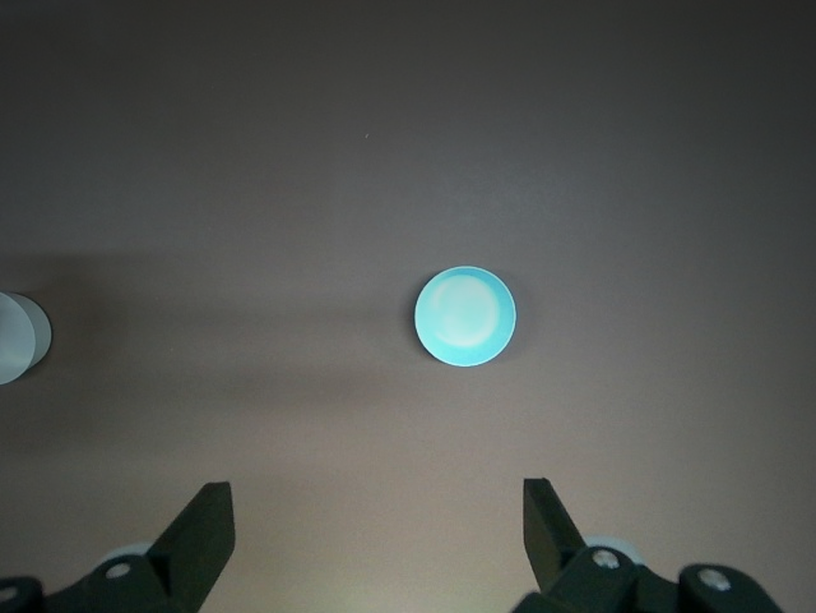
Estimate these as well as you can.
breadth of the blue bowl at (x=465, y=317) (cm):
13
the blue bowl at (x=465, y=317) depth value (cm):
62
